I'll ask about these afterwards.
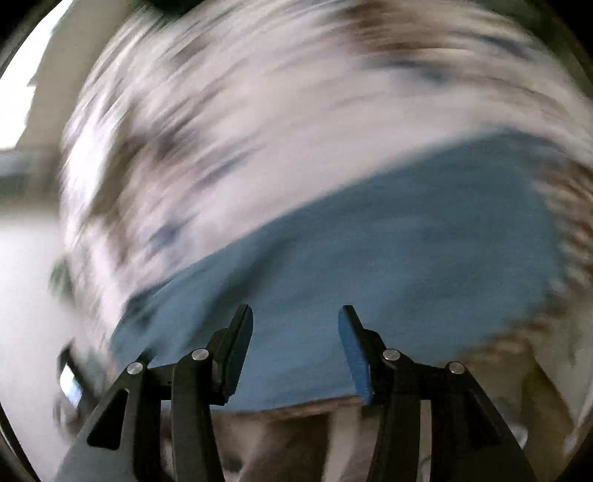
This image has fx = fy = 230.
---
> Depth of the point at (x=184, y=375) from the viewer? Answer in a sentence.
From where the picture was taken, the point at (x=184, y=375) is about 6.3cm away.
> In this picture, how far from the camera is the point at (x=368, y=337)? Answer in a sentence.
From the lens, the point at (x=368, y=337) is about 8.6cm away.
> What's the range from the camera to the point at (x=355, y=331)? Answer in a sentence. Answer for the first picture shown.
Looking through the camera, the point at (x=355, y=331) is about 9.1cm away.
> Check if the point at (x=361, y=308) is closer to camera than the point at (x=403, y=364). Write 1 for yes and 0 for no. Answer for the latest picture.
0
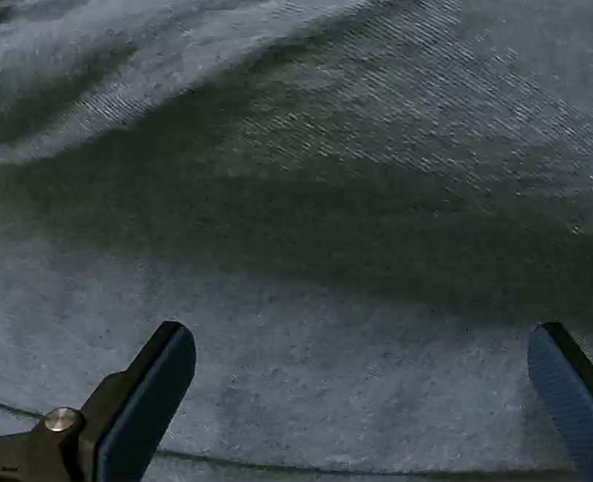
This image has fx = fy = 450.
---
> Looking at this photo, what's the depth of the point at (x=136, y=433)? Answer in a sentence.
The range from the camera to the point at (x=136, y=433) is 7.8cm.
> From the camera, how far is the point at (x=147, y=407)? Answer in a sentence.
The point at (x=147, y=407) sits 8.4cm from the camera.
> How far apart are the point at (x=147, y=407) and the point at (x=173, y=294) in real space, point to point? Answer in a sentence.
The actual distance between the point at (x=147, y=407) and the point at (x=173, y=294) is close to 4.3cm.
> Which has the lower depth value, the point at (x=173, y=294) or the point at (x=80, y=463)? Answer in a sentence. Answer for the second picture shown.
Between the point at (x=173, y=294) and the point at (x=80, y=463), the one that comes first in depth is the point at (x=80, y=463).
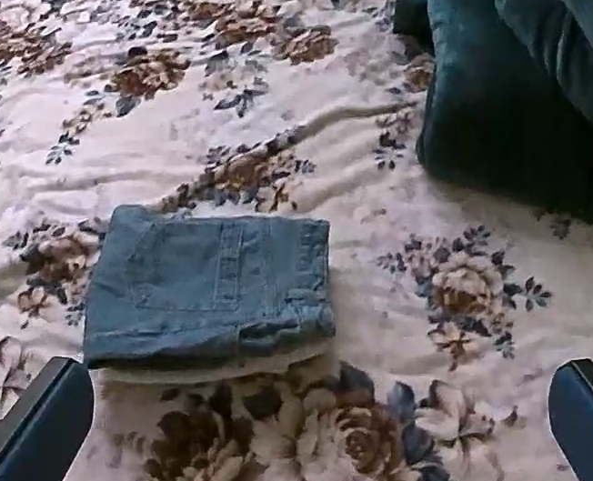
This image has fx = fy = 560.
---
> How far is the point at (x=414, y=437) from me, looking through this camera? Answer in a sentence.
Looking through the camera, the point at (x=414, y=437) is about 60.8cm away.
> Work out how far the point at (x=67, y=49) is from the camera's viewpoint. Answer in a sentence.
Looking through the camera, the point at (x=67, y=49) is about 113.4cm away.
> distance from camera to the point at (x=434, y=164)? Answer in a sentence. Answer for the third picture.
In camera coordinates, the point at (x=434, y=164) has a depth of 83.0cm.
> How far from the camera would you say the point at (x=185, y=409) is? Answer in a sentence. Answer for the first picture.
Looking through the camera, the point at (x=185, y=409) is about 5.0cm away.
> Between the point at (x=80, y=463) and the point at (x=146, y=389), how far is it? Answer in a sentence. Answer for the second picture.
Between the point at (x=146, y=389) and the point at (x=80, y=463), the distance is 2.3cm.
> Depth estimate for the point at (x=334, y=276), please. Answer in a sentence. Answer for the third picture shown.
The range from the camera to the point at (x=334, y=276) is 75.1cm.
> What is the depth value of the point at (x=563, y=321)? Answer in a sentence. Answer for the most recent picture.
The point at (x=563, y=321) sits 68.9cm from the camera.
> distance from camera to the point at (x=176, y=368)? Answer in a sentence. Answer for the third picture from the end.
The distance from the camera to the point at (x=176, y=368) is 6.7cm.
